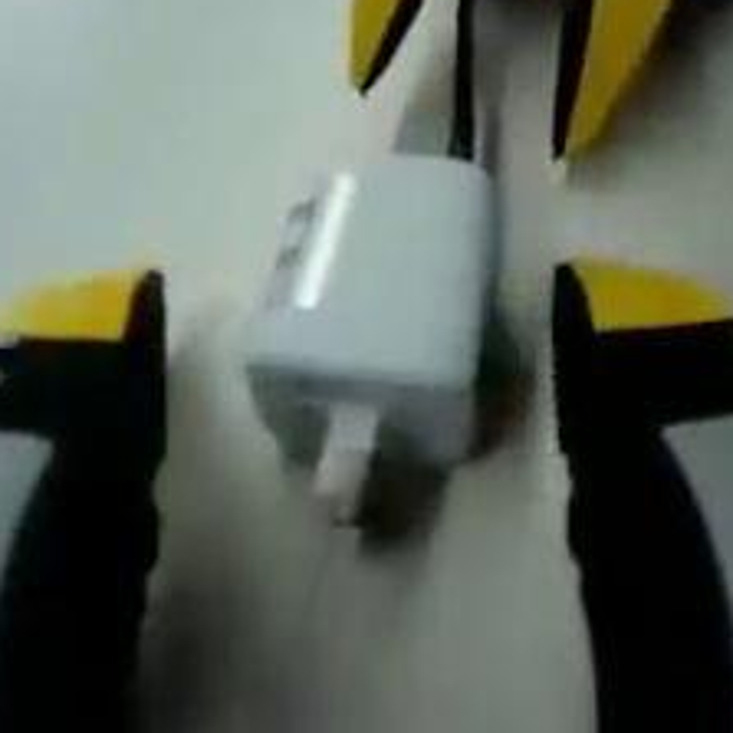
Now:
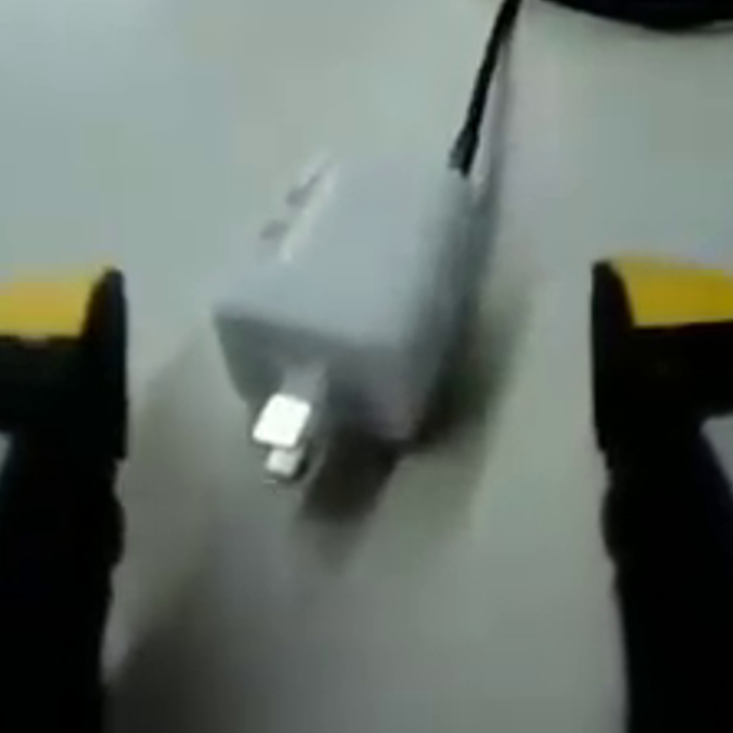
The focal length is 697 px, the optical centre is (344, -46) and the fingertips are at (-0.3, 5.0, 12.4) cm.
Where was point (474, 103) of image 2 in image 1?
[460, 83]
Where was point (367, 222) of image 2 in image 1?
[391, 247]
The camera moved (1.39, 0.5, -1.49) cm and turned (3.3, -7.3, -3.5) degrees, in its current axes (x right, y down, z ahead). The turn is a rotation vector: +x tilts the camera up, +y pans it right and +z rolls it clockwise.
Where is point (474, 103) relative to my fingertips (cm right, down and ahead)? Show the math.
Same point in image 1: (460, 83)
Lens distortion: small
With the camera's turn undone = (460, 83) rotated by (-3.3, 7.3, 3.5) degrees = (546, 139)
Disparity in x = 546 − 474 = 72 px
Pixels from centre = 546 − 344 = 202 px
Depth = (focal length × move right − pixels from centre × move ahead) ÷ disparity = (697 × 1.39 − 202 × (-1.49)) ÷ 72 = (968.83 − (-300.98)) ÷ 72 = 1269.81 ÷ 72 = 17.6 cm
Right of the camera ≈ 3.4 cm
Down from the camera ≈ 3.9 cm
From the fingertips = (right, down, depth) − fingertips = (3.4, 3.9, 17.6) − (-0.3, 5.0, 12.4) = (3.7, -1.1, 5.2) cm
Between the fingers? no
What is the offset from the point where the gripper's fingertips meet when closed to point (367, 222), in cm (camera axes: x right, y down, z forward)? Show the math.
Same point in image 1: (391, 247)
Lens distortion: significant, but it mostly cancels in the depth
With the camera's turn undone = (391, 247) rotated by (-3.3, 7.3, 3.5) degrees = (464, 306)
Disparity in x = 464 − 367 = 97 px
Pixels from centre = 464 − 344 = 120 px
Depth = (focal length × move right − pixels from centre × move ahead) ÷ disparity = (697 × 1.39 − 120 × (-1.49)) ÷ 97 = (968.83 − (-178.8)) ÷ 97 = 1147.63 ÷ 97 = 11.8 cm
Right of the camera ≈ 0.4 cm
Down from the camera ≈ 4.8 cm
From the fingertips = (right, down, depth) − fingertips = (0.4, 4.8, 11.8) − (-0.3, 5.0, 12.4) = (0.7, -0.2, -0.6) cm
Between the fingers? yes
